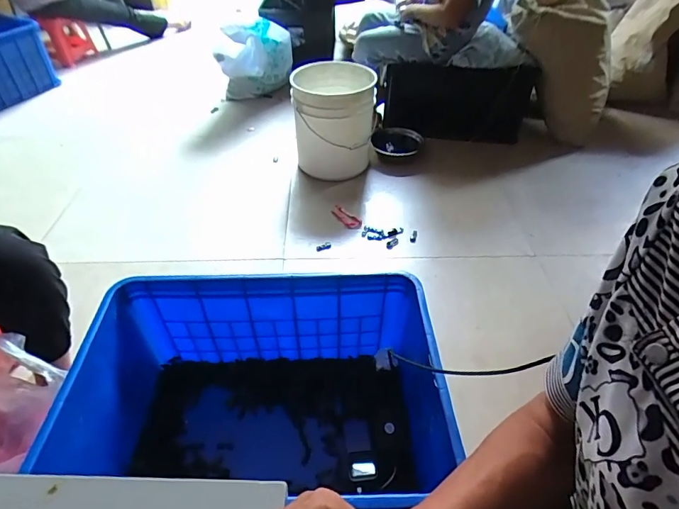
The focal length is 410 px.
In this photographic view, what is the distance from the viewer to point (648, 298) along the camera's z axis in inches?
9.20

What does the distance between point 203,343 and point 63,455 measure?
33.9 centimetres

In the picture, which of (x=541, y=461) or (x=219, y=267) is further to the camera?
(x=219, y=267)

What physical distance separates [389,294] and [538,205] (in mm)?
891

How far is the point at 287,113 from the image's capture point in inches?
80.65

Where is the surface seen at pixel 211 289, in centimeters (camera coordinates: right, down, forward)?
(-25.7, 7.1, 81.5)

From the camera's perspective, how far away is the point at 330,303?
0.840 meters

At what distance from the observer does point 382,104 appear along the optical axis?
5.789 ft

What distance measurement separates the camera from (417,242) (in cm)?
134.7

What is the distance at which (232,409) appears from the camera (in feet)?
3.025

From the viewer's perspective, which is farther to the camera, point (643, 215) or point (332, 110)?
point (332, 110)

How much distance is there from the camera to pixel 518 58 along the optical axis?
4.764 feet

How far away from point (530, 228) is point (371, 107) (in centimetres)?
68.8

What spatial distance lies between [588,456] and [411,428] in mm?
608

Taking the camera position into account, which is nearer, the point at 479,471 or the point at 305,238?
the point at 479,471

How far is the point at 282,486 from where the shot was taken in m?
0.311

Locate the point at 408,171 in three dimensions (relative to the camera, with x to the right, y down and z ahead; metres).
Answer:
(0.278, -0.334, 1.641)

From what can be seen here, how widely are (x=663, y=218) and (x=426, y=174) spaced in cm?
145.0

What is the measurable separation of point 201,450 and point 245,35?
1.853 metres

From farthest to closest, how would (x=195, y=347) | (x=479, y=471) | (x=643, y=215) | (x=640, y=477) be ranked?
(x=195, y=347) → (x=479, y=471) → (x=643, y=215) → (x=640, y=477)

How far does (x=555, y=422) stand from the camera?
34.0 centimetres

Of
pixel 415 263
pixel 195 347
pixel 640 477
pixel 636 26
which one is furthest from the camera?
pixel 636 26

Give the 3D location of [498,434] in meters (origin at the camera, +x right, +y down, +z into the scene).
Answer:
(0.141, 0.160, 0.361)
